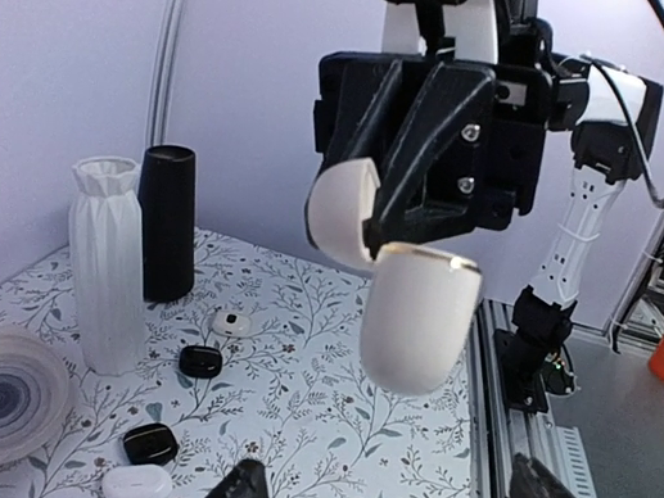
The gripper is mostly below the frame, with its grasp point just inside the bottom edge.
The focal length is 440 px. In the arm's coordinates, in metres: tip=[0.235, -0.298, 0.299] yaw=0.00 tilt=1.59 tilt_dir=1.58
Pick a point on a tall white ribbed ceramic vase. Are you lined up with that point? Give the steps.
Tall white ribbed ceramic vase: at (104, 216)
Spot straight below the gripper: (389, 480)
Gap right in the picture: about -0.255 m
Gap up in the picture: about 0.275 m
Picture right, in the arm's axes = (cos(yaw), sin(yaw)) = (cos(0.00), sin(0.00)) = (1.000, 0.000)
Picture up, in the arm's axes = (-sin(yaw), cos(yaw)) = (0.000, 1.000)
Move = gap right * picture right + gap up * picture up = -0.255 * (1.000, 0.000) + 0.275 * (0.000, 1.000) = (-0.255, 0.275) m
New position = tip + move = (0.235, -0.298) + (-0.255, 0.275) = (-0.020, -0.023) m
Length of the move = sqrt((-0.255)^2 + 0.275^2) = 0.375 m
Lined up (within 0.02 m)? 0.375 >= 0.02, so no
